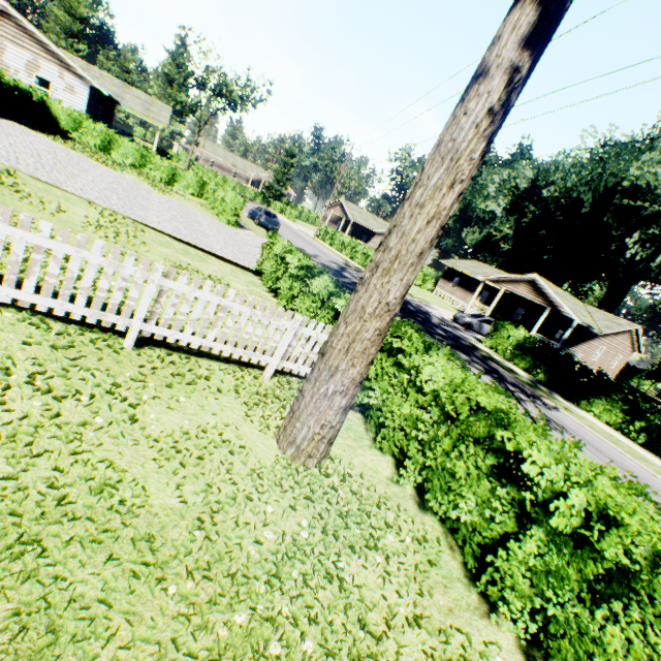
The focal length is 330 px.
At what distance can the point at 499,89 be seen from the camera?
355cm

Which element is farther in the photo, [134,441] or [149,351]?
[149,351]

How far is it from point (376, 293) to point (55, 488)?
376cm

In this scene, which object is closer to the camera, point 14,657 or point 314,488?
point 14,657

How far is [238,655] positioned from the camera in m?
2.55

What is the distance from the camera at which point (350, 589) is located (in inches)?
138

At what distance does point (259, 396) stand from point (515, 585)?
4.39 m

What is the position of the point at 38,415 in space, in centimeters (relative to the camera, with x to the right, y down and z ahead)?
(-308, 90, 348)

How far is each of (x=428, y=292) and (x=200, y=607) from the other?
4624 cm

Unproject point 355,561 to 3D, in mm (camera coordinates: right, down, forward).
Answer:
(293, 2672, 3826)

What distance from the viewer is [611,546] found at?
3055 mm

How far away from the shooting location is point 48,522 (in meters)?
2.69

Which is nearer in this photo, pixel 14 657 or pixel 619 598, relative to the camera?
pixel 14 657

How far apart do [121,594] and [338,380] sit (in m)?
2.91

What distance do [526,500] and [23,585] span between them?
465 centimetres

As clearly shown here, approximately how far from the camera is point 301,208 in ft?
233

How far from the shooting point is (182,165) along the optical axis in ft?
204

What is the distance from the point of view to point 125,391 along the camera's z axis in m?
4.44

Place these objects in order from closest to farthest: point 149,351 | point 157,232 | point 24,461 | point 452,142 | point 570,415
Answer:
point 24,461 < point 452,142 < point 149,351 < point 157,232 < point 570,415

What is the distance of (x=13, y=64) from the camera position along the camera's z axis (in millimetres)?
22891

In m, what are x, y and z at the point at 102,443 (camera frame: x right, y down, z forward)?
(-2.47, 1.23, 3.58)

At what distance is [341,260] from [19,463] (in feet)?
105

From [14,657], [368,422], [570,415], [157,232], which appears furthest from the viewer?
[570,415]
